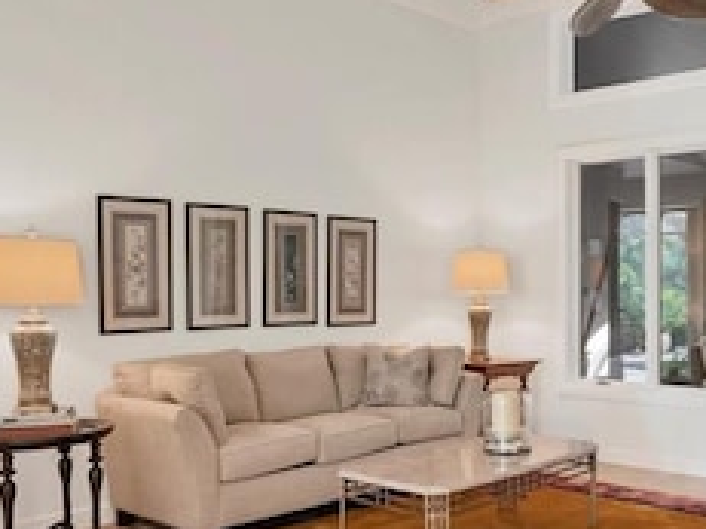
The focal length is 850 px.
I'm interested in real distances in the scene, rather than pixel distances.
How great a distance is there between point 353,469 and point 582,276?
3076 mm

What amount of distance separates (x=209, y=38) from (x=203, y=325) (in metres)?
1.80

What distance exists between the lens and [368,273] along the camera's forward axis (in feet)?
21.0

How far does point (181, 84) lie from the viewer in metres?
5.55

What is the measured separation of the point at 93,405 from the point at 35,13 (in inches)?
84.6

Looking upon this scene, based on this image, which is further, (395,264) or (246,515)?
(395,264)

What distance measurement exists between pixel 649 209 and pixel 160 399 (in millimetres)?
3507

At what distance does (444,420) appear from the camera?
5469mm

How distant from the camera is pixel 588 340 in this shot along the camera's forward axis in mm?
6347

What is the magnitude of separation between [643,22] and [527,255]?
1.99 meters

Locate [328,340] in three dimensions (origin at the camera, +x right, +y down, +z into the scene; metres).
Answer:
(-0.11, 0.55, 6.23)

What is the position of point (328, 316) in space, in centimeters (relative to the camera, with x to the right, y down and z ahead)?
(-11, 38, 620)

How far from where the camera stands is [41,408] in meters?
4.59

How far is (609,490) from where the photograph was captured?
5.12 m

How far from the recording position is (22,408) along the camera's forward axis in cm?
459

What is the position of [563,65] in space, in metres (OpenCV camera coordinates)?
(1.68, -1.55, 6.45)

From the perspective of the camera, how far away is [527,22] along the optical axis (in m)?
6.67

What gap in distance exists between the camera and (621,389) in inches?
235

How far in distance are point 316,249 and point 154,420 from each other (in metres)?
1.94

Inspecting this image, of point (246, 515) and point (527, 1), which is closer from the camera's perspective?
point (246, 515)
